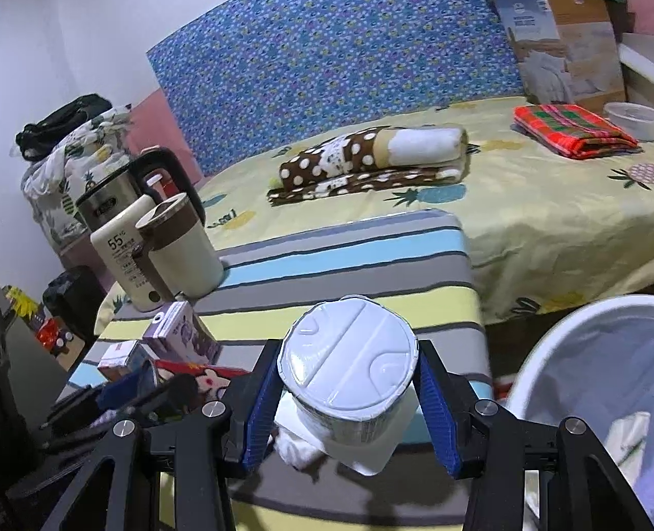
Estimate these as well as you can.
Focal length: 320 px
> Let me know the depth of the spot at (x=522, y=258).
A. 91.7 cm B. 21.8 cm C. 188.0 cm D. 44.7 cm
D
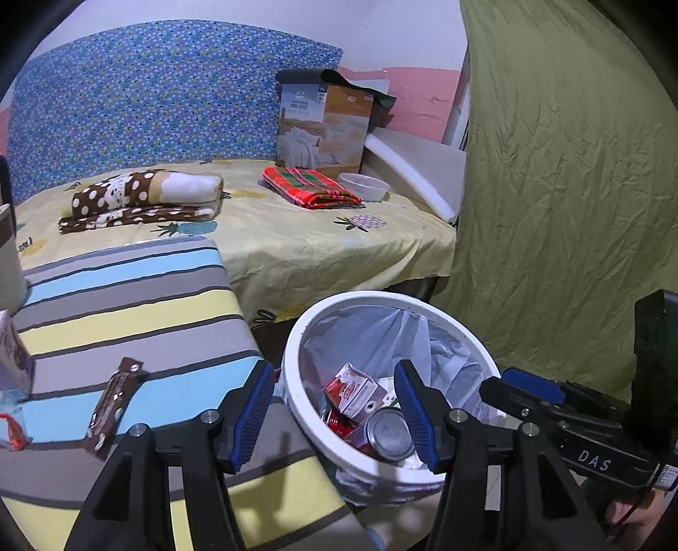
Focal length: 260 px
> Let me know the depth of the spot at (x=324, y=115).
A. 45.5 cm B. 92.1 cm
B
